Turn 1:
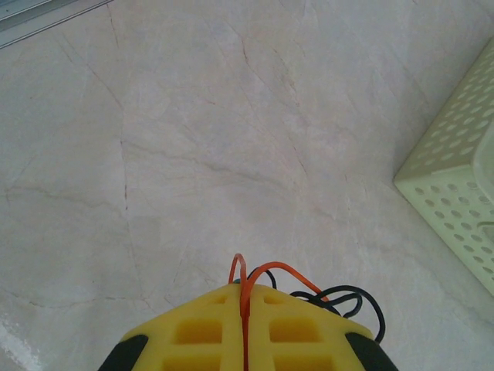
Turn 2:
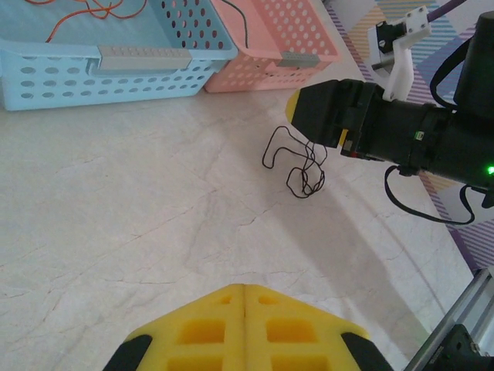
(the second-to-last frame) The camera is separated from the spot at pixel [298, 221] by 247 millimeters.
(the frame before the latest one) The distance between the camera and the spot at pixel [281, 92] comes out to 259 millimeters.
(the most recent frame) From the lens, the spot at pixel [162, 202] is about 288 millimeters away.
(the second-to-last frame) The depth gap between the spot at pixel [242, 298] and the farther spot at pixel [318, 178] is 179 millimeters.
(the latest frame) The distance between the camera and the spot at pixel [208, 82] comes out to 362 millimeters.
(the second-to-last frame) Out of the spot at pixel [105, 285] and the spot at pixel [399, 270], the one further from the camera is the spot at pixel [399, 270].
